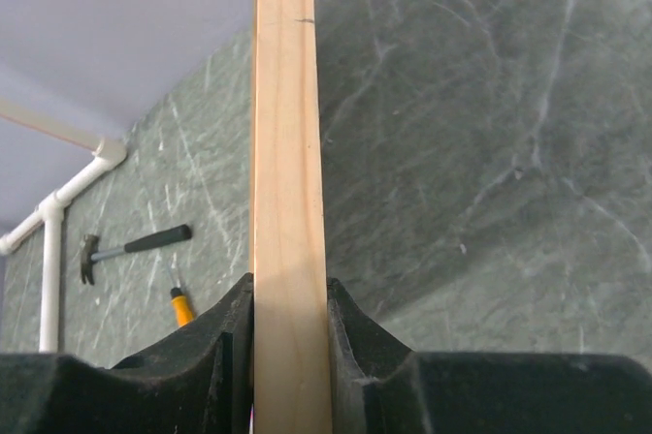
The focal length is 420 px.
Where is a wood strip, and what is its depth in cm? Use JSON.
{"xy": [292, 387], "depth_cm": 11.1}
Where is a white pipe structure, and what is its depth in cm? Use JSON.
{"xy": [107, 149], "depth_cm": 65.4}
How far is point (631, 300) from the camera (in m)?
0.277
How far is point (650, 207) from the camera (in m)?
0.283
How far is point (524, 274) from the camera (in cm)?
31.6
